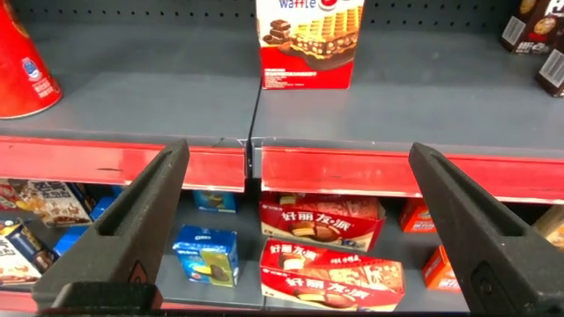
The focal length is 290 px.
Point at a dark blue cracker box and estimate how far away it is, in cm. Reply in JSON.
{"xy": [212, 201], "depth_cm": 62.2}
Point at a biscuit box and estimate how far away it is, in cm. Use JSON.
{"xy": [315, 276], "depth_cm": 44.8}
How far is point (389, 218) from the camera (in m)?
0.64
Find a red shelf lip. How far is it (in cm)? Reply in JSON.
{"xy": [302, 170], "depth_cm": 24.2}
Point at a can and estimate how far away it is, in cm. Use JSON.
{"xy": [30, 89], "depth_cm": 26.3}
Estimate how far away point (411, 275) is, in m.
0.55
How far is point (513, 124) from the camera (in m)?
0.26
